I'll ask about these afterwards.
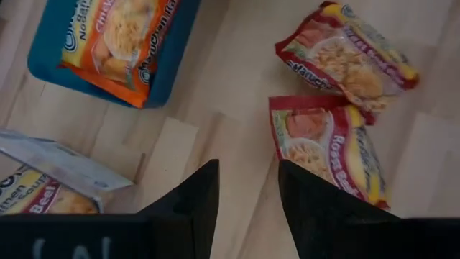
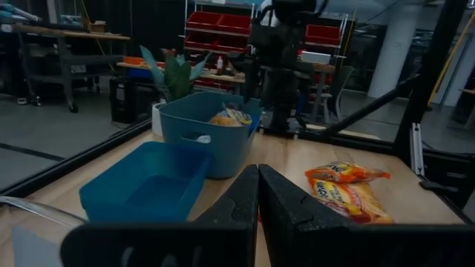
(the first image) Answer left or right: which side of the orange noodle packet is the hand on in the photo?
right
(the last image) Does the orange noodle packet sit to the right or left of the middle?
right
